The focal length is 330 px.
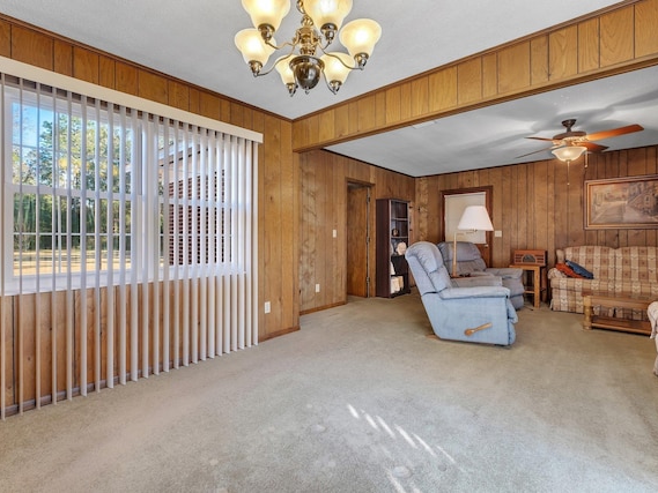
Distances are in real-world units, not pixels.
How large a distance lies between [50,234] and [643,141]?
6747 millimetres

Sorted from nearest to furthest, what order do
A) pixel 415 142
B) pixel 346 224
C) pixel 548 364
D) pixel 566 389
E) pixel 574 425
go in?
pixel 574 425
pixel 566 389
pixel 548 364
pixel 415 142
pixel 346 224

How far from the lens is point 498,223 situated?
6.15 m

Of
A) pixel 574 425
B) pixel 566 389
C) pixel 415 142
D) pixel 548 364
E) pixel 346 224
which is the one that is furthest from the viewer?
pixel 346 224

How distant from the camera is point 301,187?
472 centimetres

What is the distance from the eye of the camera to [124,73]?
2509 mm

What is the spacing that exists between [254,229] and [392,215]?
3.28m

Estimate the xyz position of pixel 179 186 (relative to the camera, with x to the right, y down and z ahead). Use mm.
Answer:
(-1260, -508, 2801)

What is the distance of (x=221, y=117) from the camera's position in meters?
3.11

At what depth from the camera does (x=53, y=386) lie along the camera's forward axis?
7.13 feet

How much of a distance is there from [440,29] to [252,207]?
2.14 meters

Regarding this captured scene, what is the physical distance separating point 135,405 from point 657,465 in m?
2.86

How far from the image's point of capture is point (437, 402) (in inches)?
85.8

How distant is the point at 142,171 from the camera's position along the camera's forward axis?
2.59 meters

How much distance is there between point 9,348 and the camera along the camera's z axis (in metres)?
2.07

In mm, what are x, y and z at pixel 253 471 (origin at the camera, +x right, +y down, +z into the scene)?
(-349, 1047, 1539)

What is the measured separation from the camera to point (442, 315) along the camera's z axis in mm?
3412

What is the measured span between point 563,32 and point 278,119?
8.32 feet

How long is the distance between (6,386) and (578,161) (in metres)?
7.20

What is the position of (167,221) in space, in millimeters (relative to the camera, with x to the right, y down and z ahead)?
(-1313, -206, 2690)

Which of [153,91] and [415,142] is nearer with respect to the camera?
[153,91]

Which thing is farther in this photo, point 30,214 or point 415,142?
point 415,142

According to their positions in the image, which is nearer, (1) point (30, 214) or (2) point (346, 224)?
(1) point (30, 214)
